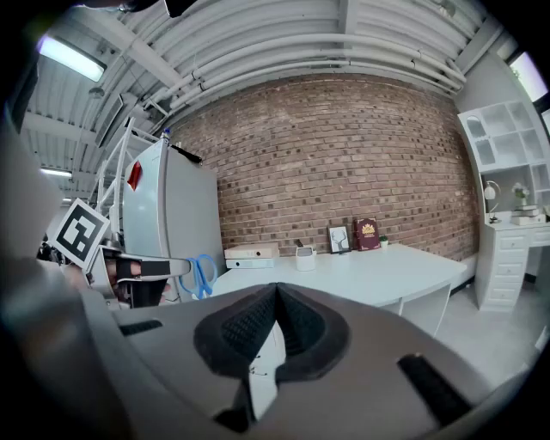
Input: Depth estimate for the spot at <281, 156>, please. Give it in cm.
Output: ~100.7 centimetres
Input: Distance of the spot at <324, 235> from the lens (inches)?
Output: ~36.9 inches
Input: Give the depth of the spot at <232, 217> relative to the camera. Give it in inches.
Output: ~43.0 inches
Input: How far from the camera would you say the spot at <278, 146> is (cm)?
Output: ~101.3 centimetres
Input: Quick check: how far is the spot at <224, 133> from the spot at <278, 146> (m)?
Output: ~0.618 metres
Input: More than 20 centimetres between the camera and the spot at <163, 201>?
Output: Yep
